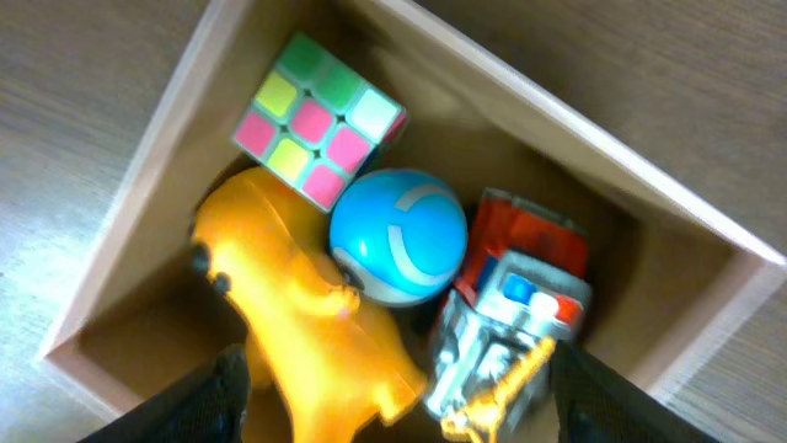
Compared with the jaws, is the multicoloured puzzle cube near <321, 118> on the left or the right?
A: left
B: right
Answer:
A
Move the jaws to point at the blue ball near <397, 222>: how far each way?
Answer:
Right: 0.1in, up: 0.2in
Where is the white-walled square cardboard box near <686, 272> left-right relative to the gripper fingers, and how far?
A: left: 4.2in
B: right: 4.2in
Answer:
B
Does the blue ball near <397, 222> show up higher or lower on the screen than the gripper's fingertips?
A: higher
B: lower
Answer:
A
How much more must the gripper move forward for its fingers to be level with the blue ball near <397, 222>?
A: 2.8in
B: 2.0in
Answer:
A
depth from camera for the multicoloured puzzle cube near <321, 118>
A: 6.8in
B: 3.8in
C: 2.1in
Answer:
A
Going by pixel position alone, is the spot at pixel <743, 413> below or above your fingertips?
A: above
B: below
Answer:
B
